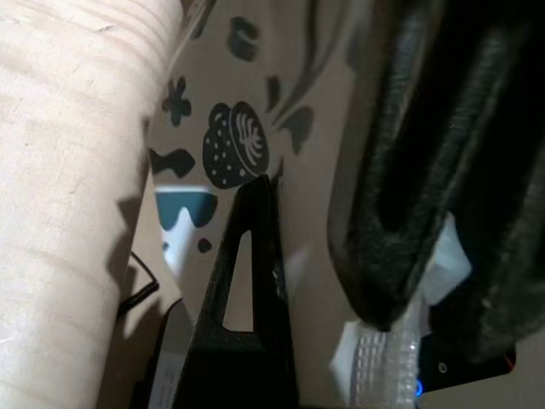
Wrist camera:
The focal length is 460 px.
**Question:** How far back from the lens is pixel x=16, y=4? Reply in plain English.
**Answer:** 25.2 centimeters.

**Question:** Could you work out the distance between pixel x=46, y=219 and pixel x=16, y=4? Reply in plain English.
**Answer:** About 13.9 centimeters.

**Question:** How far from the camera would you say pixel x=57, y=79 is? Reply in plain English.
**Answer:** Its depth is about 23.9 centimeters.

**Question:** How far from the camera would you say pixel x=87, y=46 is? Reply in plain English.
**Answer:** Approximately 25.7 centimeters.

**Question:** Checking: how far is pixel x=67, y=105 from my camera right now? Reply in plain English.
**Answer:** 23.4 centimeters or so.

